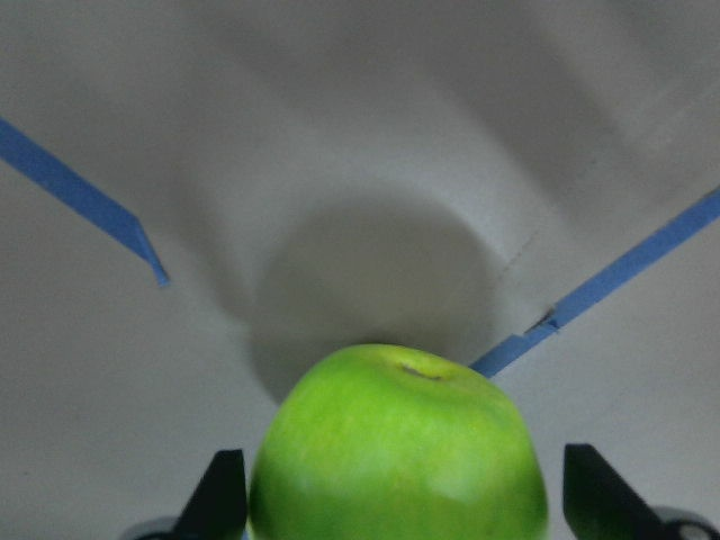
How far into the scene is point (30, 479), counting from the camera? 19.7 centimeters.
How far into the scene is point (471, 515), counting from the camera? 12.7 centimeters.
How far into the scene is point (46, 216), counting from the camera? 14.3 centimeters.
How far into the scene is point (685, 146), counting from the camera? 14.2 centimeters.
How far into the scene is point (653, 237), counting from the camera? 15.6 centimeters.
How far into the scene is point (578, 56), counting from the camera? 12.9 centimeters.
